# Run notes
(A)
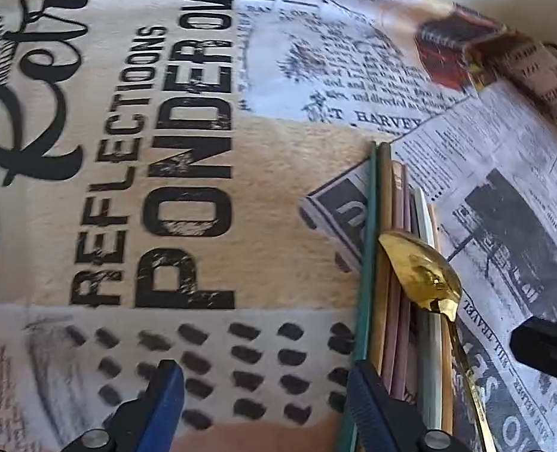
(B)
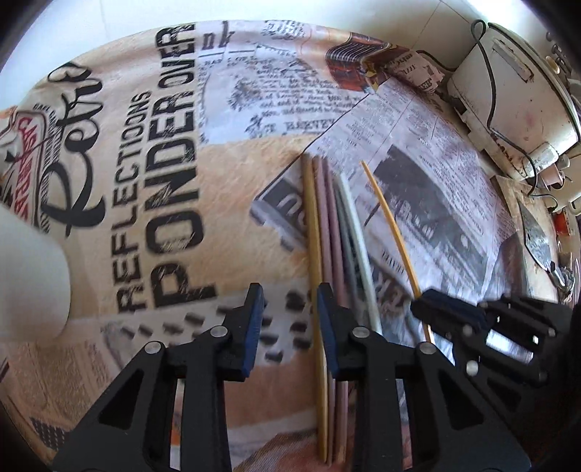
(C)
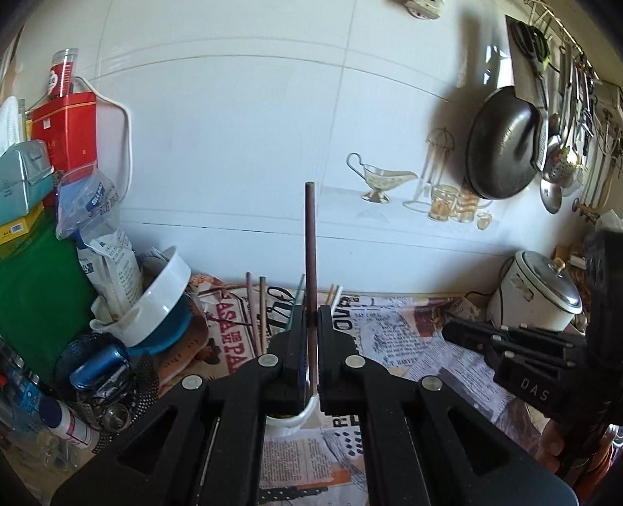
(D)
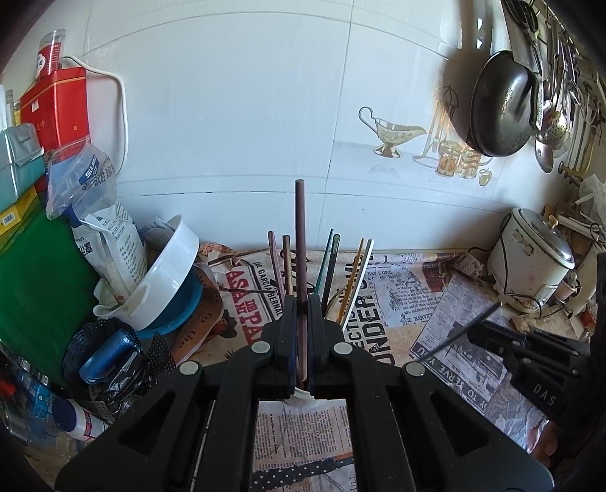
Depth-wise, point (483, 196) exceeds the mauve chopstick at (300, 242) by 30.0 centimetres.
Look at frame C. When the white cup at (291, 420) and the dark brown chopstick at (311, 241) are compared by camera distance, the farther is the white cup.
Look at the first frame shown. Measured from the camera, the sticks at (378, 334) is 14.6 centimetres away.
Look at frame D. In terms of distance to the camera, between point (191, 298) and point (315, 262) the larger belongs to point (315, 262).
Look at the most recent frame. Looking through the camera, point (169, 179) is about 33.4 centimetres away.
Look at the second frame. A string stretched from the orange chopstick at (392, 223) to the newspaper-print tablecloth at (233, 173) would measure 12.0 centimetres.
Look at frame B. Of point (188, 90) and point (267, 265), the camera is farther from point (188, 90).
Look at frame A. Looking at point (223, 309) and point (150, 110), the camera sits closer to point (223, 309).
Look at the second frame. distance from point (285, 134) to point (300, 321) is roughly 14.1 centimetres
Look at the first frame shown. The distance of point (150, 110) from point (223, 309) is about 12.1 centimetres.
